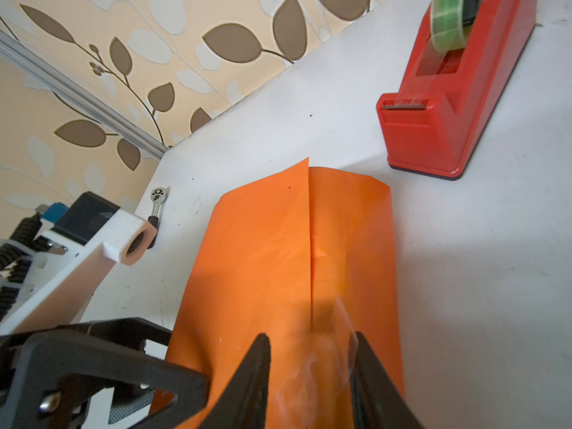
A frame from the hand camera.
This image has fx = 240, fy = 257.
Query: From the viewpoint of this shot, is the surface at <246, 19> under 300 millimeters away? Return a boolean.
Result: false
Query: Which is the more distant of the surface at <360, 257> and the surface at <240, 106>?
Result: surface at <240, 106>
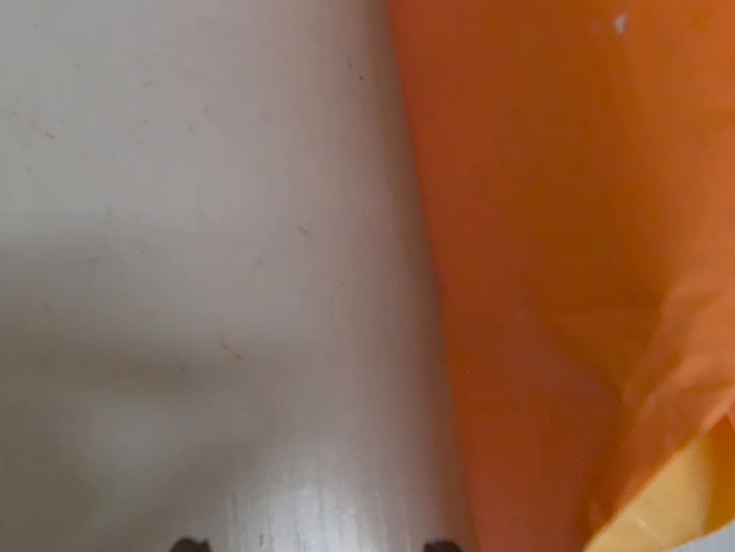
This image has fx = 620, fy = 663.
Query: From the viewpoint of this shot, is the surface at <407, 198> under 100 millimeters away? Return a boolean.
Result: false
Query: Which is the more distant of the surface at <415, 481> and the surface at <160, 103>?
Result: surface at <415, 481>
